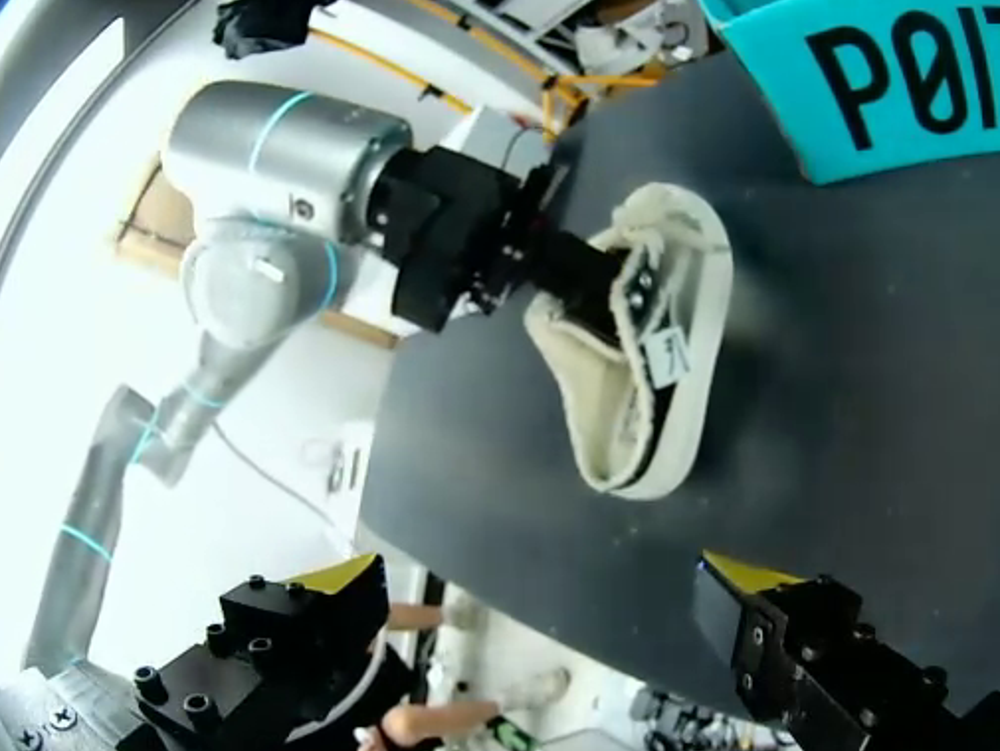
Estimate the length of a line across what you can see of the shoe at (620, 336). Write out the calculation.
Physical size ≈ 13.8 cm
Edges: (525, 316), (715, 356)
Size in the image = sqrt((715 - 525)^2 + (356 - 316)^2) = 194 px
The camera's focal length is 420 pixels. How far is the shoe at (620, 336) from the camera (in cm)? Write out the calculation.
Depth = focal length * physical size / size in the image = 420 * 13.8 / 194 = 29.9 cm
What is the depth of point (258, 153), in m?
0.17
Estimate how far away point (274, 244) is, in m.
0.23
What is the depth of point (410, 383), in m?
0.72
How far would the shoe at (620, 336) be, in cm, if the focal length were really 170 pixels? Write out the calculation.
Depth = focal length * physical size / size in the image = 170 * 13.8 / 194 = 12.1 cm
